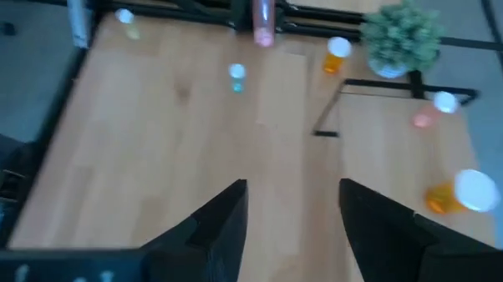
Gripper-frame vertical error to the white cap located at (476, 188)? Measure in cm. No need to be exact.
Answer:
Down 9 centimeters
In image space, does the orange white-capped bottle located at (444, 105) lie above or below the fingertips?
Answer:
Above
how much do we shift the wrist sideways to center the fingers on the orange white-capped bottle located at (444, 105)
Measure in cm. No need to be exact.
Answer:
Right 22 centimeters
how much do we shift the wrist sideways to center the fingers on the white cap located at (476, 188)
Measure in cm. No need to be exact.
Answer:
Right 22 centimeters
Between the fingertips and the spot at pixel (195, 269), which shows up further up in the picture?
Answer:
The fingertips
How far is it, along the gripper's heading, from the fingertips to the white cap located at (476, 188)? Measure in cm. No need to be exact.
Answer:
Approx. 16 centimeters
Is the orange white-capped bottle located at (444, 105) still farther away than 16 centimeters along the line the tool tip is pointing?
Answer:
Yes
